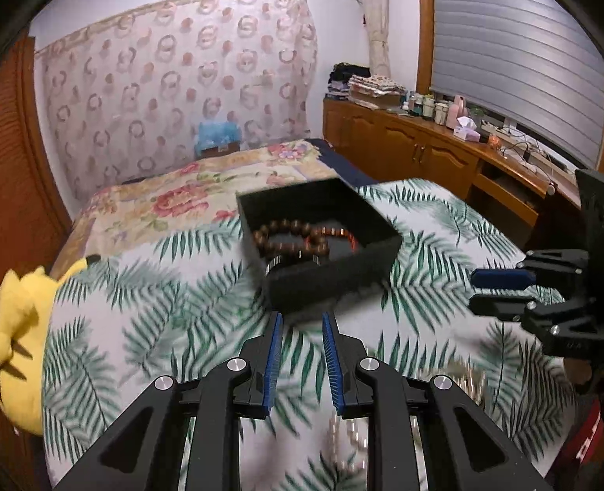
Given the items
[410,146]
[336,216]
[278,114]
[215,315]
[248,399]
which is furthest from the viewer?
[278,114]

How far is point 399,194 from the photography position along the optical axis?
0.382m

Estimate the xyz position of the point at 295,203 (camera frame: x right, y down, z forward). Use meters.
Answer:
(-0.007, -0.050, 0.286)

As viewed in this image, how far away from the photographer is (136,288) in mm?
225

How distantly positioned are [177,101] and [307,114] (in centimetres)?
115.6

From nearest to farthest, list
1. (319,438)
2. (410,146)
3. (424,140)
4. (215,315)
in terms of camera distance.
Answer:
(319,438) → (215,315) → (424,140) → (410,146)

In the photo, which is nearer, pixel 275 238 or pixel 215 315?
pixel 215 315

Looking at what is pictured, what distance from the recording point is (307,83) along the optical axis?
5.828 ft

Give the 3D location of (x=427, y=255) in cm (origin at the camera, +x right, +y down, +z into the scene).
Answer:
(15.5, 1.1, 27.0)

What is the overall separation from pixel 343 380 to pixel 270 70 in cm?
214.8

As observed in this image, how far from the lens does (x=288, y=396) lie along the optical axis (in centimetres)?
15.4

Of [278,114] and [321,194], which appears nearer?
[321,194]

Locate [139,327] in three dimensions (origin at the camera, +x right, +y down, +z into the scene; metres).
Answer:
(-0.161, 0.079, 0.188)

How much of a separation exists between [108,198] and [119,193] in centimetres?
7.0

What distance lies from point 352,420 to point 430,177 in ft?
4.719

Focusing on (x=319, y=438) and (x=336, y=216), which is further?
(x=336, y=216)

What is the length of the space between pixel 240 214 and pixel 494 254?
35.1cm

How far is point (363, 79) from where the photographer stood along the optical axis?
1.440 meters

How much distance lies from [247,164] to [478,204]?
1.321 meters

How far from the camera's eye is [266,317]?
20.7 centimetres

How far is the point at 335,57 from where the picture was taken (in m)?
1.698

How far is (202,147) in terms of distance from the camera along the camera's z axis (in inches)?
66.77

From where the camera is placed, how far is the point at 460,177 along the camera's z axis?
1058 mm
